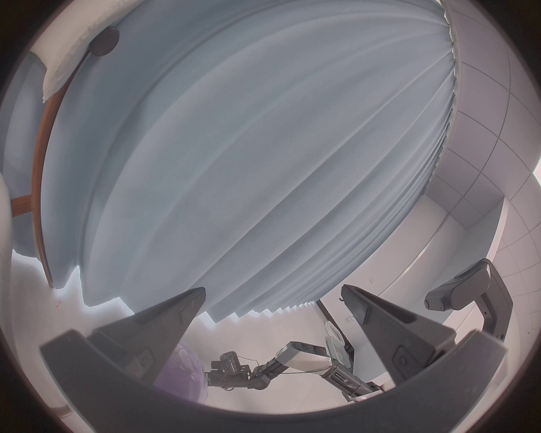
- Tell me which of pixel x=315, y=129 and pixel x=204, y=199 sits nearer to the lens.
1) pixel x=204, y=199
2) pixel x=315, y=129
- 2)
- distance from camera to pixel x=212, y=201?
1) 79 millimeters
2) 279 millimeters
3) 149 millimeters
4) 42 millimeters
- 2)
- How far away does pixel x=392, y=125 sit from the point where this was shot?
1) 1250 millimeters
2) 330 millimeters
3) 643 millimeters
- 2)
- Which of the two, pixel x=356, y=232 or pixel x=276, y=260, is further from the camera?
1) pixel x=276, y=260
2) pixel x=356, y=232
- 2)
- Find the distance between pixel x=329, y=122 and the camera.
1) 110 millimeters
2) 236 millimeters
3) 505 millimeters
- 2)
